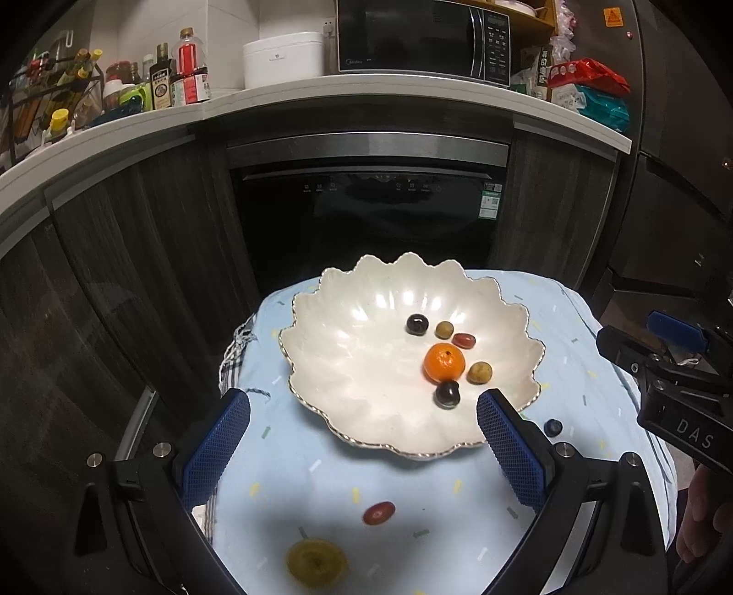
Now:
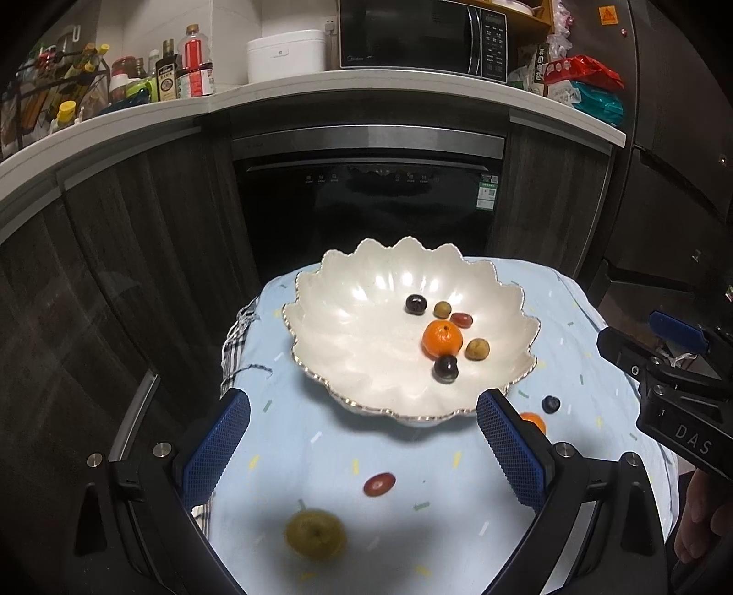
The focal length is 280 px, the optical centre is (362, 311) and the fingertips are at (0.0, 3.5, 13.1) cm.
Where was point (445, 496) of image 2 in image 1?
[444, 522]
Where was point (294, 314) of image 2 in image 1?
[291, 339]
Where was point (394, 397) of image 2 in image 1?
[394, 426]
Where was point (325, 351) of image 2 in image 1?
[324, 376]
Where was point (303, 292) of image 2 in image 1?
[300, 315]
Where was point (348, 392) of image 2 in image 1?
[347, 423]
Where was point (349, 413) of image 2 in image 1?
[349, 445]
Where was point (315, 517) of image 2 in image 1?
[316, 548]
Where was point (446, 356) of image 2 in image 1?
[448, 381]
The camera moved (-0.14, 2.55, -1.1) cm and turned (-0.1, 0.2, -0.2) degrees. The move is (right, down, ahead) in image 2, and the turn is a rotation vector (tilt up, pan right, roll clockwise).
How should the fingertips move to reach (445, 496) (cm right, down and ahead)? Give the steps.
Match in image 1: (444, 522)
Lens distortion: too large to triangulate
Estimated depth ≈ 20.2 cm
Right of the camera ≈ 7.3 cm
Down from the camera ≈ 16.5 cm
From the fingertips = (right, down, depth) - fingertips = (7.3, 16.5, 20.2) - (0.0, 3.5, 13.1) = (7.3, 13.0, 7.1) cm
Between the fingers? no
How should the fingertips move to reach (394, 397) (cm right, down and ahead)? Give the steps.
Match in image 1: (394, 426)
Lens distortion: too large to triangulate
Estimated depth ≈ 27.4 cm
Right of the camera ≈ 3.2 cm
Down from the camera ≈ 8.7 cm
From the fingertips = (right, down, depth) - fingertips = (3.2, 8.7, 27.4) - (0.0, 3.5, 13.1) = (3.2, 5.2, 14.3) cm
Between the fingers? no
